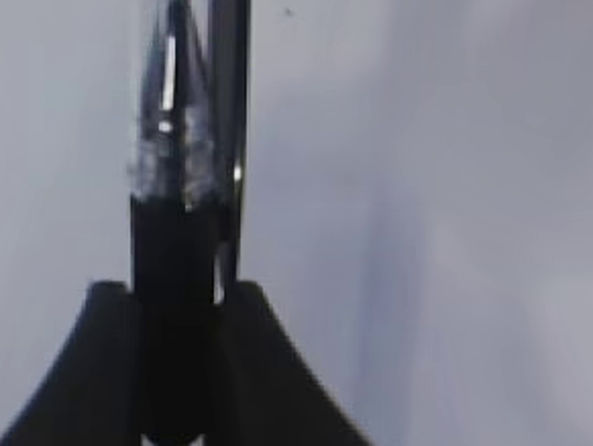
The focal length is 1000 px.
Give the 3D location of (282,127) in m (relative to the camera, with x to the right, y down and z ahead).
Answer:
(-0.003, -0.018, 0.186)

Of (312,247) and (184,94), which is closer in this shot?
(184,94)

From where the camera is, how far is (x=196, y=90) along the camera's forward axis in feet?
0.358

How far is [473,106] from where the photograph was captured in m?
0.191

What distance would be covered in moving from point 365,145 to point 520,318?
4.9 cm

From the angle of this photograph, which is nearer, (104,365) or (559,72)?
(104,365)

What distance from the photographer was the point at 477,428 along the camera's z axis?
0.713ft

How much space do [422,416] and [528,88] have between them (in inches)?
2.77

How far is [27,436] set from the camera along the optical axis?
84 mm

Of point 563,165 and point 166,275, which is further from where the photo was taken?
point 563,165

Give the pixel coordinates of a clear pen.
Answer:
(186, 58)

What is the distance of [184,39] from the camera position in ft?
0.349

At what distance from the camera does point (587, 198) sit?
7.95 inches

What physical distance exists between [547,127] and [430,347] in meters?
0.049

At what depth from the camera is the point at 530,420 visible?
219mm

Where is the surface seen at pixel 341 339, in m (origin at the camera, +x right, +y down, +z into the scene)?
(0.009, 0.023, 0.205)

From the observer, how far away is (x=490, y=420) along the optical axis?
21.7 cm
